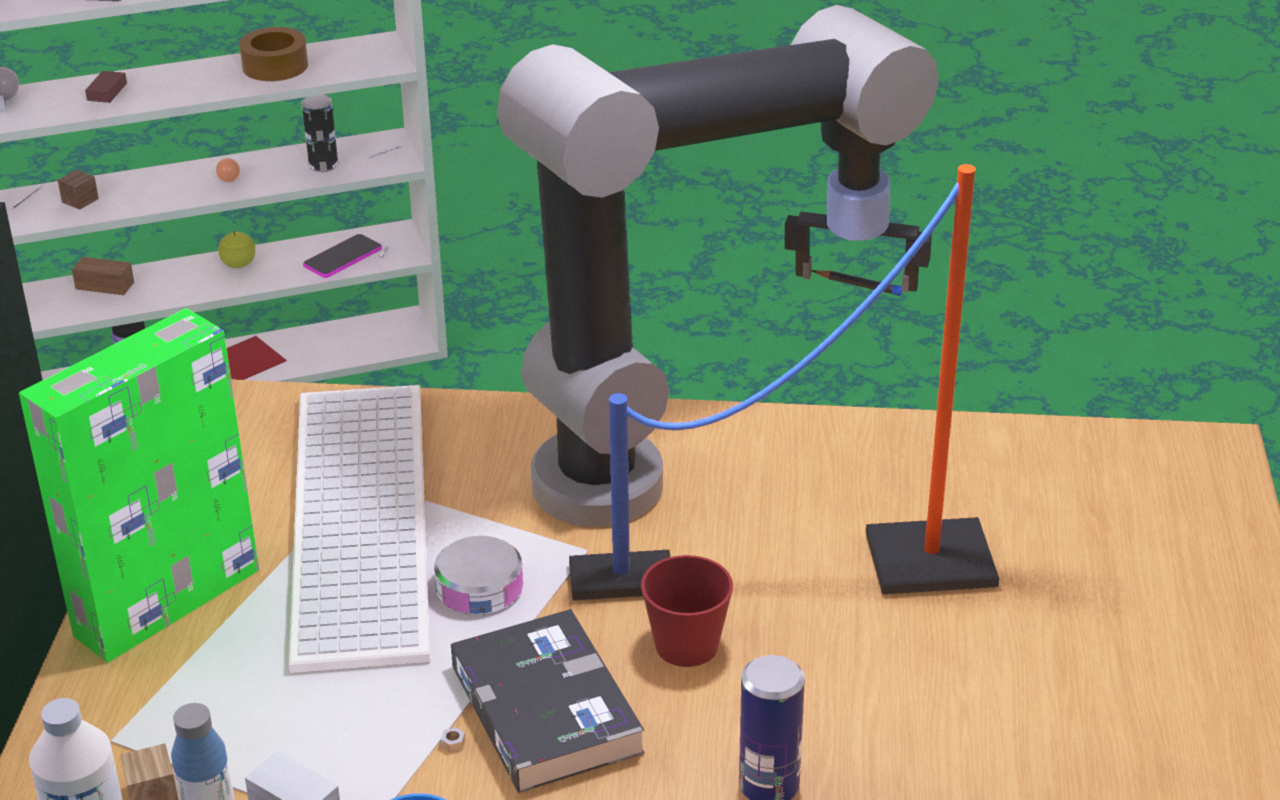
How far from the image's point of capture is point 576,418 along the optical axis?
80.96 inches

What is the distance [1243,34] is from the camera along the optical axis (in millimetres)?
5144

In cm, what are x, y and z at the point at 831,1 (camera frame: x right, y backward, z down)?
(48.1, -531.6, -100.0)

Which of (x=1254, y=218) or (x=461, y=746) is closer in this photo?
(x=461, y=746)

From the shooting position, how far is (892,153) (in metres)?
4.682

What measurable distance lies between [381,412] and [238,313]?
1.991m

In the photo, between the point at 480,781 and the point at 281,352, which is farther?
the point at 281,352

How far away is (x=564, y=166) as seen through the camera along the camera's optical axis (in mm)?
1876

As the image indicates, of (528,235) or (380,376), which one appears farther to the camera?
(528,235)

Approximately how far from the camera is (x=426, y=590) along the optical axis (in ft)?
6.690

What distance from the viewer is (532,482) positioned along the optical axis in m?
2.166

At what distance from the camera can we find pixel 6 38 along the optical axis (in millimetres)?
5190

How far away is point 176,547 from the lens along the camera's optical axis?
6.522ft

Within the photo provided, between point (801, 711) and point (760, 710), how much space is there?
0.040 metres

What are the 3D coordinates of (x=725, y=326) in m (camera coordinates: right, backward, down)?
(0.167, -4.130, -0.143)

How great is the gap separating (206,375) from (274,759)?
361 mm

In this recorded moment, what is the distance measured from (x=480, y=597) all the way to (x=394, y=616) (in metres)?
0.083

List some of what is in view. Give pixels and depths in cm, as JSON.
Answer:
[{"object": "book", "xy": [546, 700], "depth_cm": 189.1}, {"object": "can", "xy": [771, 728], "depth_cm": 176.9}]
